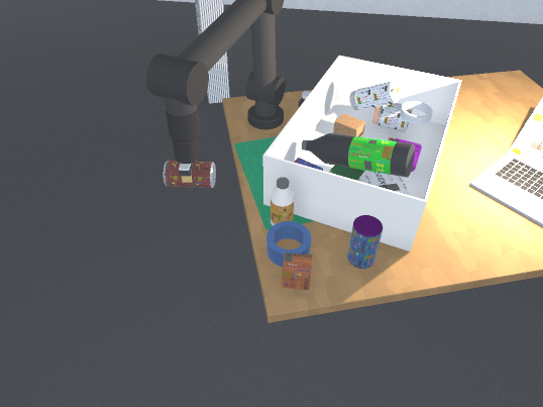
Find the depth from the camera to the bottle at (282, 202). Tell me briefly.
It's roughly 1.09 meters from the lens.

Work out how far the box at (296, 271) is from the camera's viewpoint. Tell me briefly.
Estimated at 0.99 meters.

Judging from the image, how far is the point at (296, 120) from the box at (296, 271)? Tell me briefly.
Straight line: 0.46 meters.

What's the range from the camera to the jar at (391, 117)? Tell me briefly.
The camera is 1.42 meters from the jar at (391, 117).

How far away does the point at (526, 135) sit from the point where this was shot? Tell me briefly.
1.34 meters, roughly.

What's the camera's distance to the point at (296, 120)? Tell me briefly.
The depth is 1.26 meters.

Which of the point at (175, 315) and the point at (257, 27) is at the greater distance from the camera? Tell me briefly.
The point at (175, 315), by depth.

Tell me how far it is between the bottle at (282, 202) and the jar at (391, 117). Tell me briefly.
Close to 0.56 meters.

